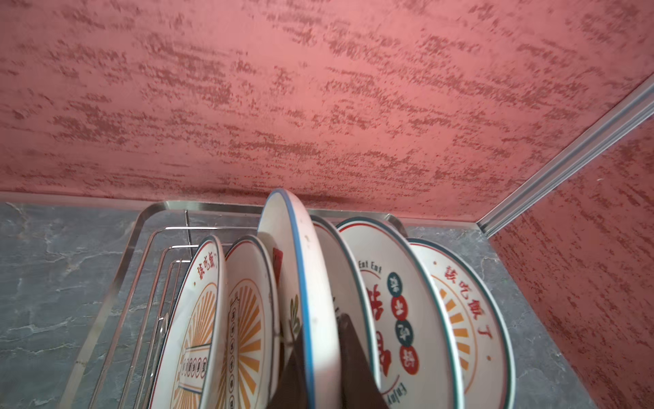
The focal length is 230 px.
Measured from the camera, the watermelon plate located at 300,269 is 3.1 in away.
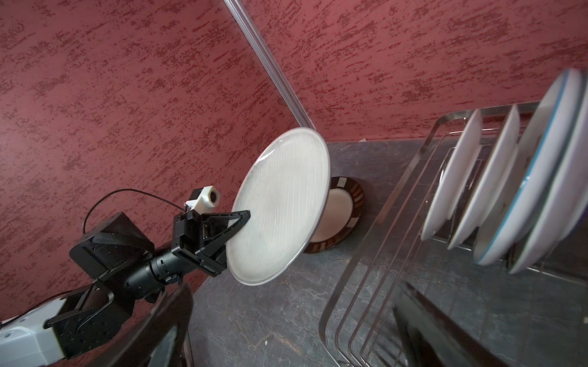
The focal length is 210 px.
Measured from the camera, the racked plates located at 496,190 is 8.5 in away.
